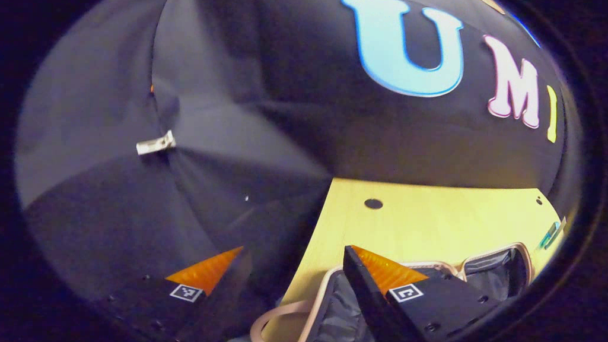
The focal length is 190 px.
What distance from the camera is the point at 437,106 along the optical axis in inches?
13.92

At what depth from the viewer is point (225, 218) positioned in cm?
44.7

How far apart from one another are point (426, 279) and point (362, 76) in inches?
16.16

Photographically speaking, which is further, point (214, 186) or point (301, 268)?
point (214, 186)

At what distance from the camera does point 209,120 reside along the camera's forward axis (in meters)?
0.403

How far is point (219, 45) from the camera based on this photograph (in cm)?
32.4

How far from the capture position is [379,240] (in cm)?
38.3

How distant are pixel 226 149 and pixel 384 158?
41.4 cm

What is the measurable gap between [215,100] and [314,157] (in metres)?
0.320

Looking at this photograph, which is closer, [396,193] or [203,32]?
[203,32]

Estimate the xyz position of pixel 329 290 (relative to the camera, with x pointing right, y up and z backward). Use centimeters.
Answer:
(3.4, -18.3, -21.0)

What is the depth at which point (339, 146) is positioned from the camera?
1.648ft

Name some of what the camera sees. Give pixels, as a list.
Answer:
- suitcase (497,269)

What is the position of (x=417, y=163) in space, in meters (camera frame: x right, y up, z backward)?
(0.325, 0.021, -0.480)

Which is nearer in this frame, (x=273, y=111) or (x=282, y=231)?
(x=273, y=111)

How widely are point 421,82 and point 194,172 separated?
1.838 feet

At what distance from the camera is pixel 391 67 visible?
1.038ft

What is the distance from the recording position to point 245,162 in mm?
473
